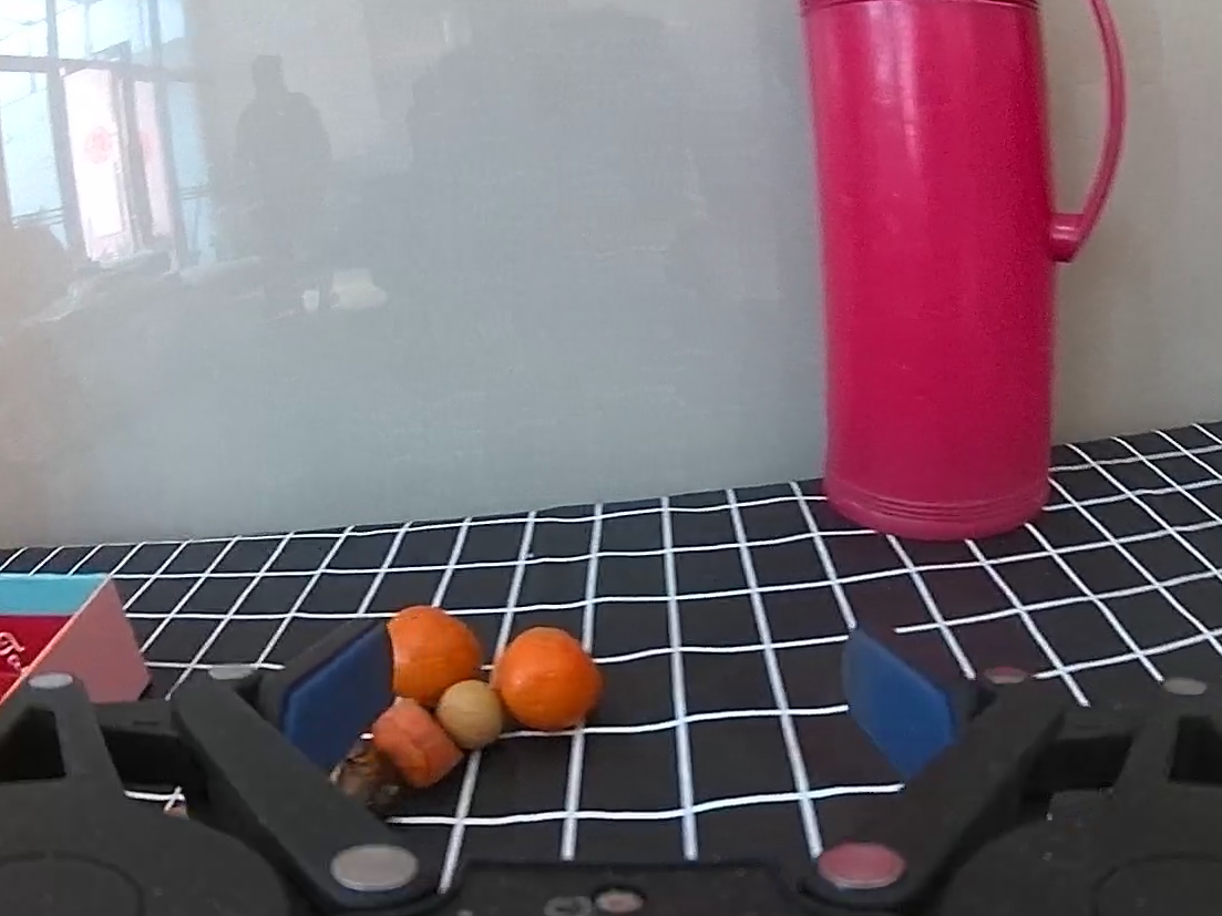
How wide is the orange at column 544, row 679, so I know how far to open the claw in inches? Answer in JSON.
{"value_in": 1.4}
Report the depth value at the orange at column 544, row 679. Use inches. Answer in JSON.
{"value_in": 11.5}
